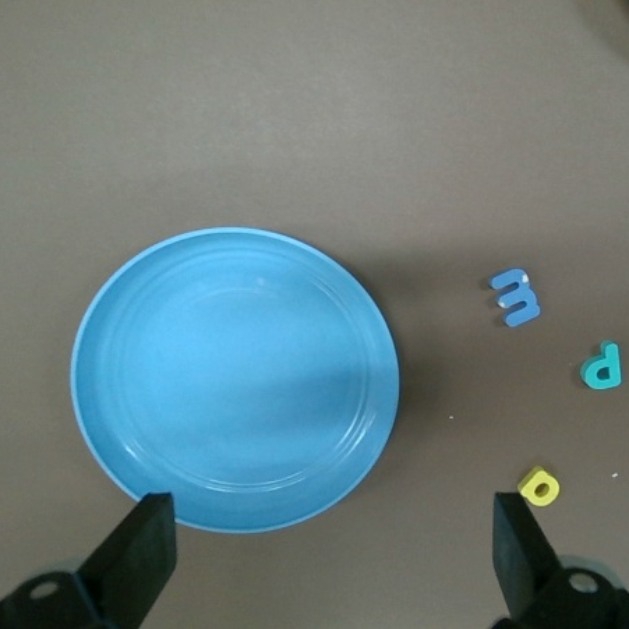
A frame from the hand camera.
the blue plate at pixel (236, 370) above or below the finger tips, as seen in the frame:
Above.
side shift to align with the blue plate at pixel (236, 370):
Left: 8cm.
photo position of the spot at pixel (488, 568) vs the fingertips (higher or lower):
Lower.
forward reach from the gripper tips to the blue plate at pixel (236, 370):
18cm.
